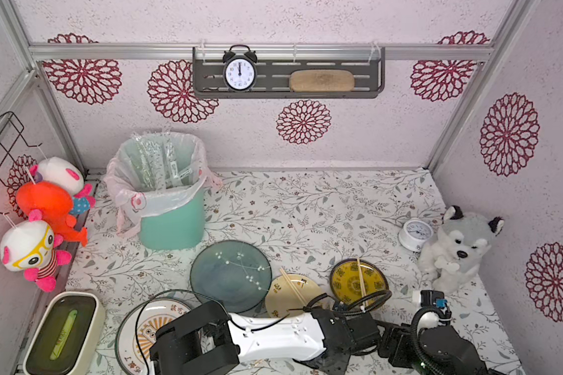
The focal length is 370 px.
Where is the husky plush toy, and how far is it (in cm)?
(452, 257), 86.1 cm
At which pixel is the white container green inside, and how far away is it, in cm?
(65, 316), 86.6 cm
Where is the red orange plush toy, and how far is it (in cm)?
(42, 198), 91.3 cm
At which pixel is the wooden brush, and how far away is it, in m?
(299, 80), 0.926 m
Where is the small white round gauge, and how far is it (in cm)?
(415, 232), 103.1 cm
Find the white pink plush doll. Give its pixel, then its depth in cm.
(60, 170), 95.4 cm
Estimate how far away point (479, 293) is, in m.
0.967
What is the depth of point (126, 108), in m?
1.090
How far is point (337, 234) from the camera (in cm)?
107.9
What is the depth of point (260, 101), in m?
1.095
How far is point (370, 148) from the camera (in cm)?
122.8
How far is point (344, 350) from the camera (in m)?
0.617
